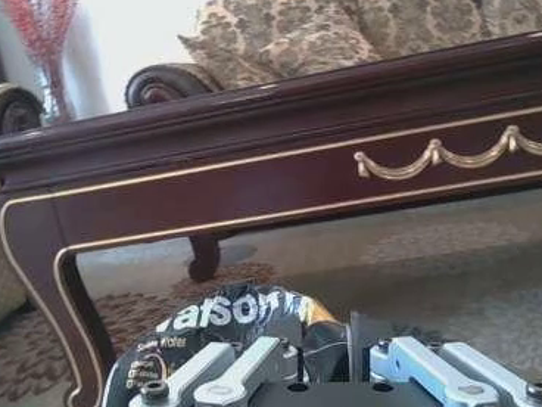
Input: Judging by depth only, is the point at (x=233, y=31) nearer to the viewer than the table at (x=423, y=114)? (yes/no)
Output: no
Input: Judging by depth only, is the point at (x=382, y=261) nearer to the viewer than the point at (x=183, y=214)? (yes/no)
Output: no
Input: Judging by depth only, is the point at (x=252, y=114) nearer to the viewer than the point at (x=507, y=303)? (yes/no)
Output: yes
Input: Tell me the distance from the viewpoint to the point at (x=173, y=264). Answer in m.
Output: roughly 1.93 meters
Input: What is the distance between the camera and the point at (x=404, y=229) in m?
Output: roughly 1.78 meters
Input: Distance from the point at (x=382, y=261) to the table at (x=423, y=114) in m?
Output: roughly 0.78 meters
